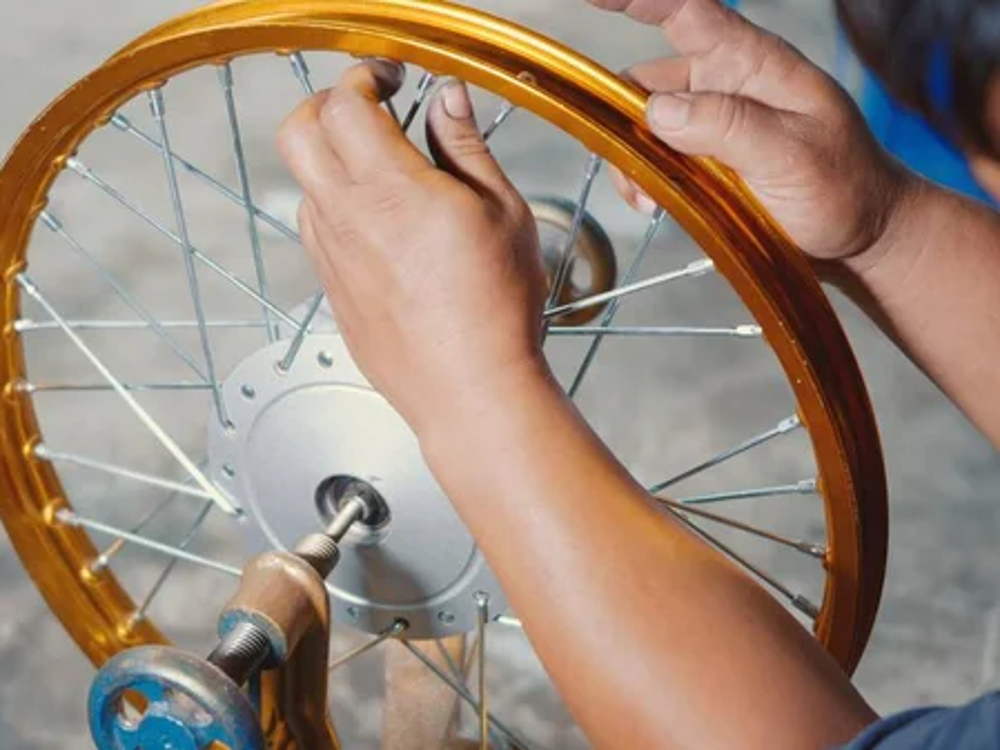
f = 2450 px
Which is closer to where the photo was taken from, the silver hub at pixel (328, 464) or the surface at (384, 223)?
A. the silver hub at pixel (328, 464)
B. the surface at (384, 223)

B

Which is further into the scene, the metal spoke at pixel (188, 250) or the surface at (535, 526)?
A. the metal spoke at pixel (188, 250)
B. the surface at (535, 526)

A

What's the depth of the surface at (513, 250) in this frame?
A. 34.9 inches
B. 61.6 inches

A

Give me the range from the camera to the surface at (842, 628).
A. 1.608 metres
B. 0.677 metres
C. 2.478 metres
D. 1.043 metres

D

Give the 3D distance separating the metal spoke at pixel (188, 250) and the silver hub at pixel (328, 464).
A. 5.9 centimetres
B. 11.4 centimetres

B

